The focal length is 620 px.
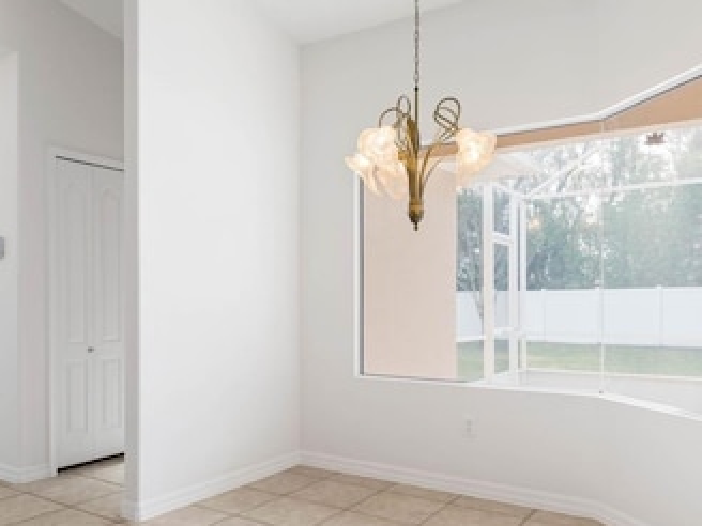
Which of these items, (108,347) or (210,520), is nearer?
(210,520)

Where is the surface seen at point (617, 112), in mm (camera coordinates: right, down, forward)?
(1483, -841, 3739)

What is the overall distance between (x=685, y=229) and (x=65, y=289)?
3964mm

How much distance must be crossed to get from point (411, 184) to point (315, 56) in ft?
8.64

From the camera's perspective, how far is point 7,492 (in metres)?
3.75

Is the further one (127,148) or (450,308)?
(450,308)

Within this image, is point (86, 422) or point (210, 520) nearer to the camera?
point (210, 520)

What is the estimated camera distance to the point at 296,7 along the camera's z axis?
4417 mm

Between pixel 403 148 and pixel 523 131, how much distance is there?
1.75 metres

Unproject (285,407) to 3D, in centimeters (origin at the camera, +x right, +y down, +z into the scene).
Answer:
(-51, 110, 460)

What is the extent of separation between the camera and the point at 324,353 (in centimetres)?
466

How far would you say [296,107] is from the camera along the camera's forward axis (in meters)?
4.86

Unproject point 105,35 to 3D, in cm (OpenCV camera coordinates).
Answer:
(-197, -180, 486)

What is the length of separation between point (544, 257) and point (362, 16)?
2.10 m

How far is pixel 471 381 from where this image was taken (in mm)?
4183

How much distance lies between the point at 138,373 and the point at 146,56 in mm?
1800

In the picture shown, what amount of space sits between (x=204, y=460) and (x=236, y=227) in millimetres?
1552

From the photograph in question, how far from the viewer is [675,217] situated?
3.38 meters

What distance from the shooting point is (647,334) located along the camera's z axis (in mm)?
3493

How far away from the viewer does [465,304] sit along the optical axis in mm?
4443

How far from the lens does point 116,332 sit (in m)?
4.78
